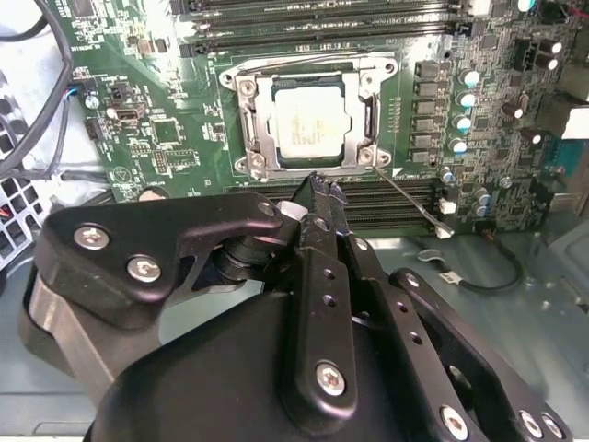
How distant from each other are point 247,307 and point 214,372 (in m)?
0.019

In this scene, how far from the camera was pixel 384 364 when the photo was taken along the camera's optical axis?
0.261 ft

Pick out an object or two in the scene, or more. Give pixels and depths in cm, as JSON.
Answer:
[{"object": "cpu cover", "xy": [250, 120], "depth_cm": 22.1}]

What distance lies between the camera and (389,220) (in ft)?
0.858

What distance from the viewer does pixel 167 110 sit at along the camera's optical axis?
0.227 metres

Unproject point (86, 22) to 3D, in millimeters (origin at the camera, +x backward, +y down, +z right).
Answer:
(-202, -110, -115)

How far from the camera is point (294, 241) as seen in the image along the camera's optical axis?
114 mm

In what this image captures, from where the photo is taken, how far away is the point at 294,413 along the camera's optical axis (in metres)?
0.059

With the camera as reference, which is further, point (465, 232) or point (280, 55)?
point (465, 232)

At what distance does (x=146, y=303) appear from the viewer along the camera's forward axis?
65 millimetres

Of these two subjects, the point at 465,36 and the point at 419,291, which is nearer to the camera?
the point at 419,291

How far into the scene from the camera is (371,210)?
25.7cm

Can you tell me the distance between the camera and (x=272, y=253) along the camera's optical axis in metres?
0.112

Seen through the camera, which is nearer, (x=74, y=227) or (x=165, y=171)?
(x=74, y=227)

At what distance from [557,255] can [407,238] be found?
9.2cm

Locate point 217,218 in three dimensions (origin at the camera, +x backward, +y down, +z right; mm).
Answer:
(-95, 0, -19)

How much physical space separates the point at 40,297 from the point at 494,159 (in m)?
0.249

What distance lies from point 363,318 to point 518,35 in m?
0.191
